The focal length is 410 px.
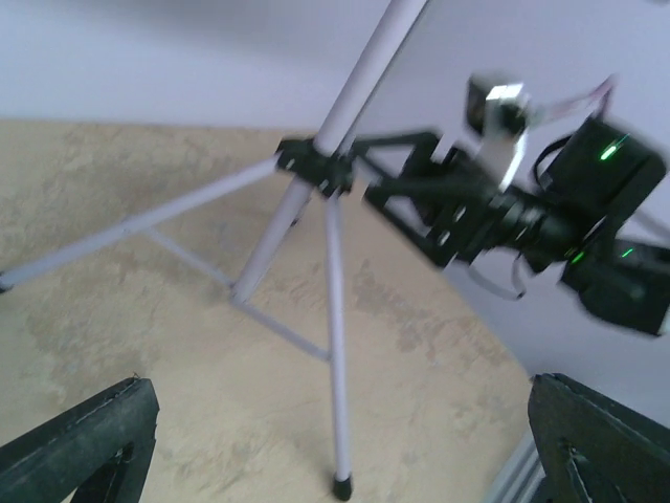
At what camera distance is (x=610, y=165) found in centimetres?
29.0

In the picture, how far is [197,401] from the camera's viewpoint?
1.323 ft

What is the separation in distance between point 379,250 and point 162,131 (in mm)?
410

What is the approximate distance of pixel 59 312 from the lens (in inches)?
15.53

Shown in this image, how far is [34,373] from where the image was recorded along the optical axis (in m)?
0.351

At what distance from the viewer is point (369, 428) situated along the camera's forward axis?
0.480 meters

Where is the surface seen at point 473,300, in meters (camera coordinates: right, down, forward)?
(0.275, 0.095, 0.818)

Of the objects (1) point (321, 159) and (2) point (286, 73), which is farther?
(2) point (286, 73)

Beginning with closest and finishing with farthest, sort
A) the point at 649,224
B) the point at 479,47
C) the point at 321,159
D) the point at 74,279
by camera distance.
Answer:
the point at 321,159, the point at 74,279, the point at 649,224, the point at 479,47

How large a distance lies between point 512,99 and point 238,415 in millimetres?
375

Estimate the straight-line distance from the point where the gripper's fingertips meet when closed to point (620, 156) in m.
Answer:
0.292

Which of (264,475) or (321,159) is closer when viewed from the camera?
(321,159)

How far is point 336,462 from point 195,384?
6.37 inches

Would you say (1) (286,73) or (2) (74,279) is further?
(1) (286,73)

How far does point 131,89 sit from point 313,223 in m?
0.336

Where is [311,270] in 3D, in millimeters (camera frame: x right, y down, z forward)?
(-37, 27, 609)

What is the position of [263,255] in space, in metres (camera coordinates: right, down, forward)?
(-0.074, 0.002, 0.415)

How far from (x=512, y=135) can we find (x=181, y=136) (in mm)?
542

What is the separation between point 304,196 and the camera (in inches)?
14.27

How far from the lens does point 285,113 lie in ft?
2.689

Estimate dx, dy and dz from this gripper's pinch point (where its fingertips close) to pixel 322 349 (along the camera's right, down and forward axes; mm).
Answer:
(-18, 88, 419)

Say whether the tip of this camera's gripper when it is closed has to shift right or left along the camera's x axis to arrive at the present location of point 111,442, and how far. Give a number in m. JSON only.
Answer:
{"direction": "left", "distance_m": 0.044}

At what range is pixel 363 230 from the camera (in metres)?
0.746

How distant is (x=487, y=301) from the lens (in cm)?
80.1

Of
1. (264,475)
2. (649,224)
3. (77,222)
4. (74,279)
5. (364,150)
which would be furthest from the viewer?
(649,224)

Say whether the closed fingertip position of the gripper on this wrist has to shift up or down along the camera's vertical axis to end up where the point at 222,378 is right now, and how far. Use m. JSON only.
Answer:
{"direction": "down", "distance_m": 0.100}

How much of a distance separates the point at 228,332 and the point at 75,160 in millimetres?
306
